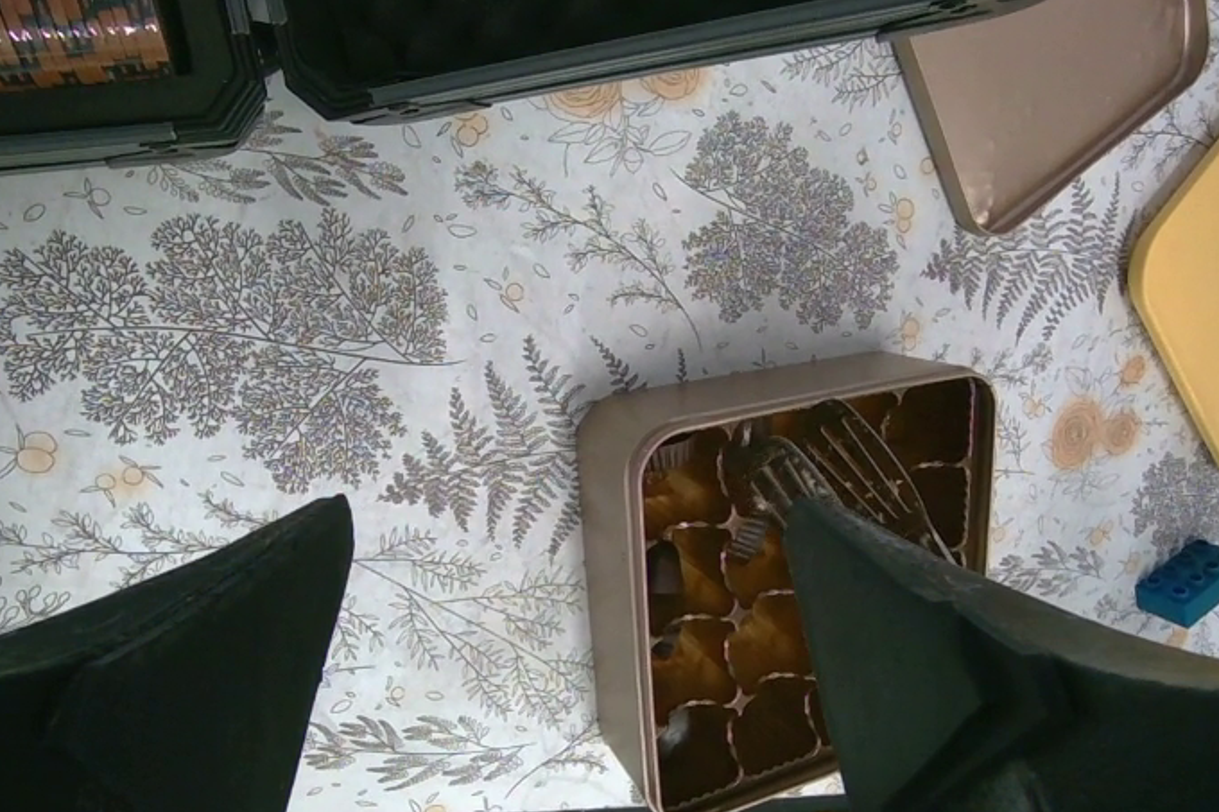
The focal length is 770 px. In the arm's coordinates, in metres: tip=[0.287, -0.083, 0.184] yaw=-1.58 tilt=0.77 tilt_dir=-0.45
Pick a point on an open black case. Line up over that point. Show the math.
Open black case: pixel (628, 27)
Where the gripper would land: (411, 390)
Gap right in the picture ≈ 0.042 m
Gap up in the picture ≈ 0.110 m
Picture right, in the arm's axes = (cos(yaw), sin(yaw)) = (cos(-1.58), sin(-1.58)) = (-0.009, -1.000)
Picture up, in the arm's axes = (-sin(yaw), cos(yaw)) = (1.000, -0.009)
Move = gap right × picture right + gap up × picture up = 0.042 × (-0.009, -1.000) + 0.110 × (1.000, -0.009) = (0.110, -0.043) m
Target = tip + move = (0.287, -0.083) + (0.110, -0.043) = (0.397, -0.126) m
Distance to move = √(0.110² + (-0.043)²) = 0.118 m
Lined up before moving (within 0.02 m)? 0.118 ≥ 0.02, so no
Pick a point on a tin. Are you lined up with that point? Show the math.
Tin: pixel (610, 574)
Where the gripper would land: (411, 390)
Gap right in the picture ≈ 0.077 m
Gap up in the picture ≈ -0.080 m
Picture right, in the arm's axes = (cos(yaw), sin(yaw)) = (cos(-1.58), sin(-1.58)) = (-0.009, -1.000)
Picture up, in the arm's axes = (-sin(yaw), cos(yaw)) = (1.000, -0.009)
Move = gap right × picture right + gap up × picture up = 0.077 × (-0.009, -1.000) + (-0.080) × (1.000, -0.009) = (-0.081, -0.076) m
Target = tip + move = (0.287, -0.083) + (-0.081, -0.076) = (0.206, -0.159) m
Distance to move = √((-0.081)² + (-0.076)²) = 0.111 m
Lined up (within 0.02 m)? 0.111 ≥ 0.02, so no
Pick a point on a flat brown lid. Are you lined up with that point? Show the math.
Flat brown lid: pixel (1056, 88)
Where the gripper would land: (411, 390)
Gap right in the picture ≈ 0.334 m
Gap up in the picture ≈ 0.141 m
Picture right, in the arm's axes = (cos(yaw), sin(yaw)) = (cos(-1.58), sin(-1.58)) = (-0.009, -1.000)
Picture up, in the arm's axes = (-sin(yaw), cos(yaw)) = (1.000, -0.009)
Move = gap right × picture right + gap up × picture up = 0.334 × (-0.009, -1.000) + 0.141 × (1.000, -0.009) = (0.138, -0.335) m
Target = tip + move = (0.287, -0.083) + (0.138, -0.335) = (0.425, -0.418) m
Distance to move = √(0.138² + (-0.335)²) = 0.362 m
Lined up (within 0.02 m)? 0.362 ≥ 0.02, so no
